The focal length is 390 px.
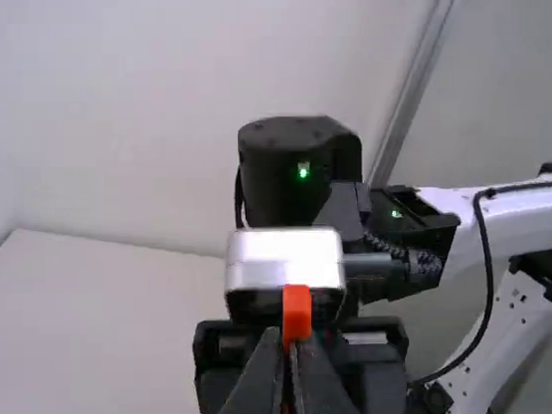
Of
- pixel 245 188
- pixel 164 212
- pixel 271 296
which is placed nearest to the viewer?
pixel 271 296

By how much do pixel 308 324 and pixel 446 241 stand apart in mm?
225

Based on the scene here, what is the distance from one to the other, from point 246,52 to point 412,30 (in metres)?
0.35

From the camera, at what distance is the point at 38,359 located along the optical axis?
60.5 cm

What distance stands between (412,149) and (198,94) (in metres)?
0.51

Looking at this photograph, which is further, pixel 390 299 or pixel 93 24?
pixel 93 24

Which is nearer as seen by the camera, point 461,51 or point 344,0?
point 344,0

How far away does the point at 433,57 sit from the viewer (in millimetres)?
814

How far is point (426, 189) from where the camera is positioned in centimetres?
32.2

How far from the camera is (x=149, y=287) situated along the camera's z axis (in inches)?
32.45

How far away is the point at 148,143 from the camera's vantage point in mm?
848

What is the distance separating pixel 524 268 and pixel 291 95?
57.6 centimetres

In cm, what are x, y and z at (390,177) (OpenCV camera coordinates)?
(28.3, -7.2, 95.1)

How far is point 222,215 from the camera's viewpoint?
946 millimetres

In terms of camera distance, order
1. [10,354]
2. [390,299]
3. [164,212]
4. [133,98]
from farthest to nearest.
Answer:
[164,212], [133,98], [10,354], [390,299]

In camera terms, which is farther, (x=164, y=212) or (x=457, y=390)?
(x=164, y=212)

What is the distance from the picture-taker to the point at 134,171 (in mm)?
873

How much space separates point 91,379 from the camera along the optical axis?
596mm

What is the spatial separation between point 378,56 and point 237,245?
0.79 m

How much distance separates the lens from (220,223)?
956 millimetres

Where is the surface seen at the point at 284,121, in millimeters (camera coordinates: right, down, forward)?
(6, -55, 250)

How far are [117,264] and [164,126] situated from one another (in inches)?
12.56

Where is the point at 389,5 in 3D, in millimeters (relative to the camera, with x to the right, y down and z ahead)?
(232, -412, 778)
